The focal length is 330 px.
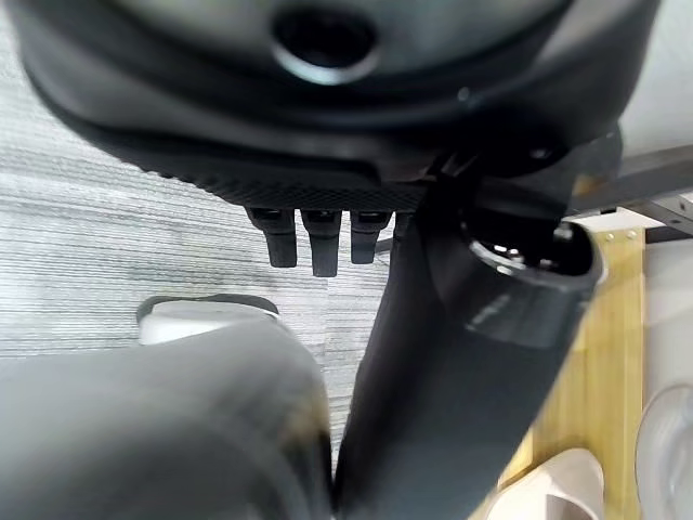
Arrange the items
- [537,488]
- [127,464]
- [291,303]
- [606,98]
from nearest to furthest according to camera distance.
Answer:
1. [606,98]
2. [127,464]
3. [537,488]
4. [291,303]

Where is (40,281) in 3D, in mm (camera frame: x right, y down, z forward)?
(-426, 11, 434)

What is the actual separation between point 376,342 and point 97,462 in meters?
0.077

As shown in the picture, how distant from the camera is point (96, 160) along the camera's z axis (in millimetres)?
457

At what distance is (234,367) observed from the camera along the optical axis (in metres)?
0.158

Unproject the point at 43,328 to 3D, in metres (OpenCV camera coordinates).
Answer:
(-0.426, 0.075, 0.439)

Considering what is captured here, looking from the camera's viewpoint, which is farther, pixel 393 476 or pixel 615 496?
pixel 615 496

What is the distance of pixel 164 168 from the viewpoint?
2.54 inches

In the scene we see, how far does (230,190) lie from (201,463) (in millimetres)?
70

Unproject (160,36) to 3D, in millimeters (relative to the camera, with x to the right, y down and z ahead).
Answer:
(-26, -30, 42)

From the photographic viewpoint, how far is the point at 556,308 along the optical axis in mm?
50

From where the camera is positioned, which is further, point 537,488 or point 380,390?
point 537,488

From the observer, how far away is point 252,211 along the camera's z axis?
11.0cm

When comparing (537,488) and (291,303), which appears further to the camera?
(291,303)

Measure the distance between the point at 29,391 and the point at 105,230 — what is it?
453 millimetres

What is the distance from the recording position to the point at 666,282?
0.447m

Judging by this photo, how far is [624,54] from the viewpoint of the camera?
0.144 ft

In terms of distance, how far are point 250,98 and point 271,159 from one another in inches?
0.43

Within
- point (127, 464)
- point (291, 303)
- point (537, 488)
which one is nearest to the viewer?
point (127, 464)

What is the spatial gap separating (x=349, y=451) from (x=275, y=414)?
4.2 centimetres

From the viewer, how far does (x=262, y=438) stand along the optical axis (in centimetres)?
9.6

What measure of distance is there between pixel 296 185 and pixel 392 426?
5.2cm

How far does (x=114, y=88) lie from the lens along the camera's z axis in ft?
0.156
